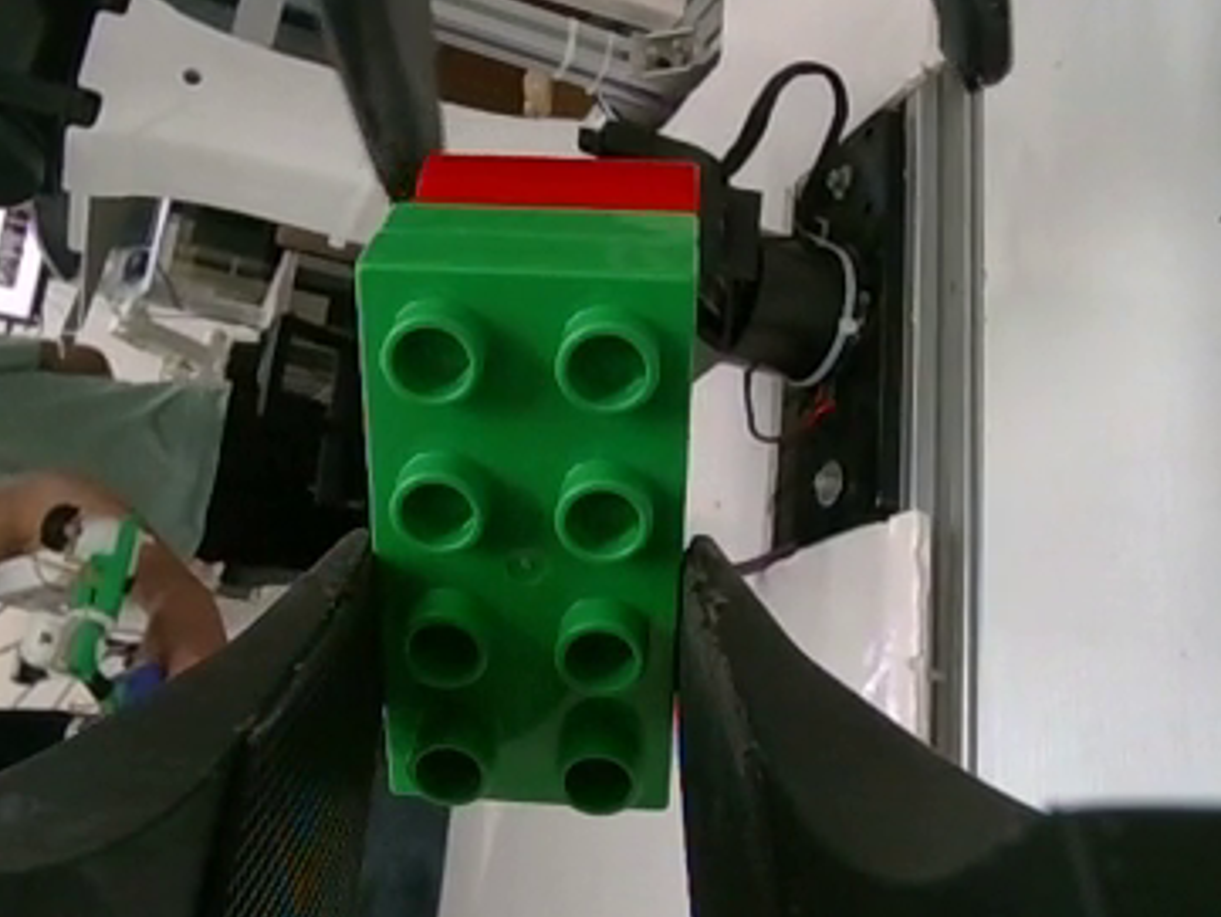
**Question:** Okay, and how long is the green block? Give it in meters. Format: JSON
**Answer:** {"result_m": 0.063}

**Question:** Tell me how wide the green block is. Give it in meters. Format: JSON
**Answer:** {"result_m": 0.030}

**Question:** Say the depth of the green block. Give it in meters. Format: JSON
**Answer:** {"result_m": 0.122}

